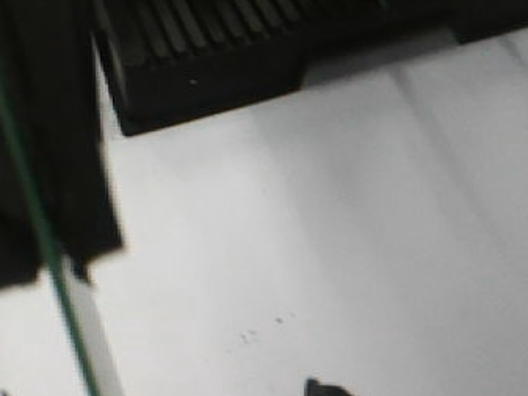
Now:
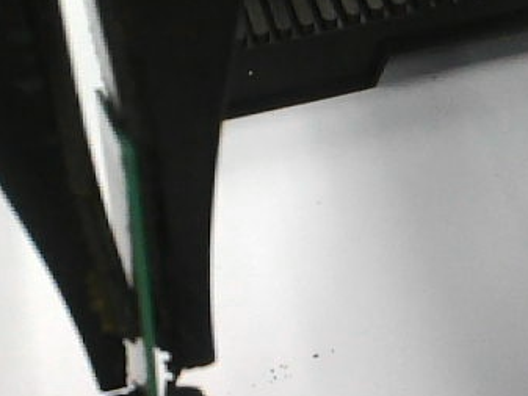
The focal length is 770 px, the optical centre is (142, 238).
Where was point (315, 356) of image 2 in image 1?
[278, 320]
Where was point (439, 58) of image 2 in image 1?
[350, 64]
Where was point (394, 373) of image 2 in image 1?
[343, 326]
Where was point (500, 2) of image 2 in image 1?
[396, 13]
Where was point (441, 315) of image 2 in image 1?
[376, 275]
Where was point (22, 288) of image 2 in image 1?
hidden
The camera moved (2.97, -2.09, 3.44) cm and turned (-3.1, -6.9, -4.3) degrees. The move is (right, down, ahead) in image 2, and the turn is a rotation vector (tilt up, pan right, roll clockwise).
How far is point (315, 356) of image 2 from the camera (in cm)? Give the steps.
Same point in image 1: (278, 320)
Lens distortion: small
Without the rotation = (278, 320) rotated by (3.1, 6.9, 4.3) degrees = (370, 294)
Parallax in y = 294 - 356 = -62 px
Pixels from centre = 294 - 238 = 56 px
Depth = (focal length × move down - pixels from centre × move ahead) / parallax = (770 × (-2.09) - 56 × 3.44) / (-62) = (-1609.3 - 192.64) / (-62) = -1801.94 / (-62) = 29.1 cm
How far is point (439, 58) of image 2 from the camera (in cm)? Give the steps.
Same point in image 1: (350, 64)
Lens distortion: small
Without the rotation = (350, 64) rotated by (3.1, 6.9, 4.3) degrees = (472, 32)
Parallax in x = 472 - 439 = 33 px
Pixels from centre = 472 - 142 = 330 px
Depth = (focal length × move right - pixels from centre × move ahead) / parallax = (770 × 2.97 - 330 × 3.44) / 33 = (2286.9 - 1135.2) / 33 = 1151.7 / 33 = 34.9 cm
